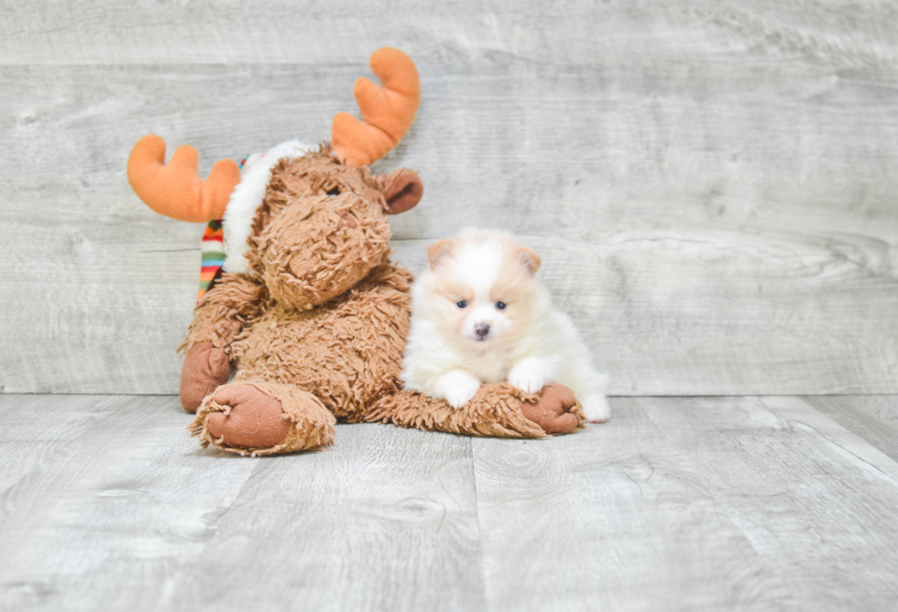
1. What's the range from the camera to the orange antler seen at column 378, row 110, in m?
1.086 meters.
2. Between the brown plush toy seen at column 315, row 290 and the orange antler seen at column 378, row 110, what's the distance, in m?
0.202 meters.
3. Work out how far the pomeranian puppy seen at column 492, row 326 is from the surface at column 340, row 253. (Unit: m)
0.157 meters.
4. Where along the depth axis is the surface at column 292, row 325, counting from the camera, in m?
1.051 meters.
5. Are the camera and the pomeranian puppy seen at column 492, row 326 separated by more than 0.6 meters? Return a boolean.
True
6. For my depth test, please say which of the surface at column 340, row 253 and the surface at column 142, row 239 is the farther object.
The surface at column 142, row 239.
